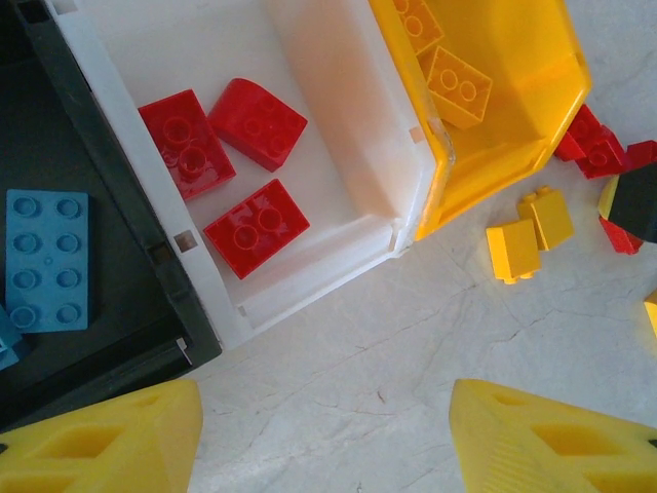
| the spot at (225, 450) camera range (cm) | 22.7 |
| the blue brick at (46, 259) distance from viewpoint (cm) | 17.9 |
| the spot at (220, 373) depth (from camera) (cm) | 22.7 |
| estimated depth of the spot at (480, 429) (cm) | 7.7 |
| nearer item, the spot at (443, 329) vs the spot at (132, 37) | spot at (132, 37) |
| lens-to-spot at (437, 298) distance (cm) | 28.0 |
| viewer distance to the spot at (430, 133) (cm) | 18.4 |
